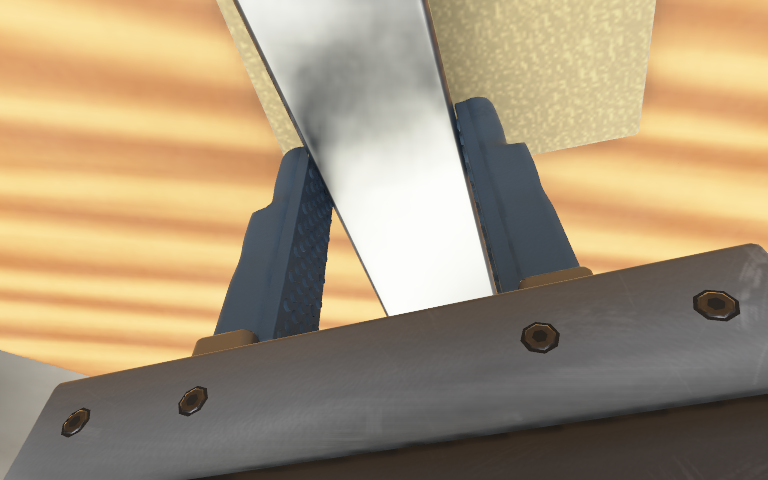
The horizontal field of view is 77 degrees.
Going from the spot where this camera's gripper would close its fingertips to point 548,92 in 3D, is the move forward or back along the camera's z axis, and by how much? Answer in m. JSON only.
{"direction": "forward", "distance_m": 0.038}

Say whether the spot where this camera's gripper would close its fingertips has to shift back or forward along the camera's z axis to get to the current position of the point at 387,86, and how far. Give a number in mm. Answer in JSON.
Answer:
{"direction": "back", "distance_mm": 26}

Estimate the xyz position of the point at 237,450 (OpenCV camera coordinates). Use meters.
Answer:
(-0.019, 0.027, 0.063)

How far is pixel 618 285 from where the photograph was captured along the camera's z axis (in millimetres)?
64

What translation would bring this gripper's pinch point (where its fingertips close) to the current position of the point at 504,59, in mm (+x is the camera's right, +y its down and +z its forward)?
(43, -40, 30)

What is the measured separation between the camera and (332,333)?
0.239 feet

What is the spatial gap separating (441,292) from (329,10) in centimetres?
10.5

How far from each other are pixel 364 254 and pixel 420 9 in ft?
0.265

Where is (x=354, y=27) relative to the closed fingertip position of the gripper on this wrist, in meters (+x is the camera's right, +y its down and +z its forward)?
(-0.009, -0.023, -0.036)

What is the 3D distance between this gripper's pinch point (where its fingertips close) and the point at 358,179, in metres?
0.015

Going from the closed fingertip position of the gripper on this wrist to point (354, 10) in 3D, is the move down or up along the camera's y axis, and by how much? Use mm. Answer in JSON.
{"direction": "up", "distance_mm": 26}

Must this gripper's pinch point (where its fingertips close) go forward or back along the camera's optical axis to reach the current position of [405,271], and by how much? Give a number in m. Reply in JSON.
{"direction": "forward", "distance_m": 0.020}

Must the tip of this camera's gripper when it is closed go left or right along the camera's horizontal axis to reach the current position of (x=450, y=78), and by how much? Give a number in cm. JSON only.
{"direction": "right", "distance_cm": 2.4}

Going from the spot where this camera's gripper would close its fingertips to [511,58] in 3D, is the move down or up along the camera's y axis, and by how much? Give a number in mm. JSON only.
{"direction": "up", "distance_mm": 40}

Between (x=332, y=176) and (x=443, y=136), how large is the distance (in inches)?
1.37

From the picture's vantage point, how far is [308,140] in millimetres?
137

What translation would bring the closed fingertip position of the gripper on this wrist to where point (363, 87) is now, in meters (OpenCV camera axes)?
(-0.007, -0.012, -0.026)

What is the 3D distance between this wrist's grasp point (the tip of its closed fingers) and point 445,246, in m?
0.038

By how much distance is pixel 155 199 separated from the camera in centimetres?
23.8

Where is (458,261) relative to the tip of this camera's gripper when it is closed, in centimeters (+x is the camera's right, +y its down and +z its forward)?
(2.4, 3.6, 1.7)
